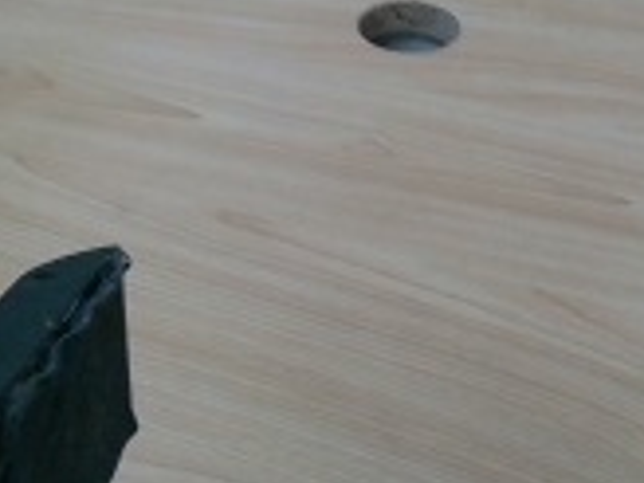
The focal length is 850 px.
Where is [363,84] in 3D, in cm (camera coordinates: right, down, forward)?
(1.8, -6.9, 37.4)

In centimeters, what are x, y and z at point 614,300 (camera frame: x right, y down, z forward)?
(9.7, 2.0, 28.2)

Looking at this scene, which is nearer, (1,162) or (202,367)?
(202,367)

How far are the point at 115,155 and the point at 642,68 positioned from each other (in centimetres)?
23.3

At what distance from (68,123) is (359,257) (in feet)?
0.469

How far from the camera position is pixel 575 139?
0.344m

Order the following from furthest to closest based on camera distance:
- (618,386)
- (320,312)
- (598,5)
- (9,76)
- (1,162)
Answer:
(598,5) > (9,76) > (1,162) > (320,312) > (618,386)

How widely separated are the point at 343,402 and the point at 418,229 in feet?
0.261

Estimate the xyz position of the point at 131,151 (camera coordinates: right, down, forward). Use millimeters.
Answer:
(-76, -36, 340)

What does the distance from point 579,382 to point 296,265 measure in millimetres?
100

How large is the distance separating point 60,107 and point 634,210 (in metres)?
0.236

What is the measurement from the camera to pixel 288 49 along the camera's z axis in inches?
15.60

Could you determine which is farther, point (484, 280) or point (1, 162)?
point (1, 162)

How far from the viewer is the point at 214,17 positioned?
0.417 metres

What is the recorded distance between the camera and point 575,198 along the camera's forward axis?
319 millimetres

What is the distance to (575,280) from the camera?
0.288 m

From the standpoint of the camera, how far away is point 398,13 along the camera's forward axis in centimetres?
41.7

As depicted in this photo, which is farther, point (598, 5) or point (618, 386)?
point (598, 5)

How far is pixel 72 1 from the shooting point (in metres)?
0.429

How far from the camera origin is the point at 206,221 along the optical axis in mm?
311

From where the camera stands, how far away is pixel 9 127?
0.353m

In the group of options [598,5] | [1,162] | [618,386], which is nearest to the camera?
[618,386]

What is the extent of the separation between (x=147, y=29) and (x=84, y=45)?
0.031 metres
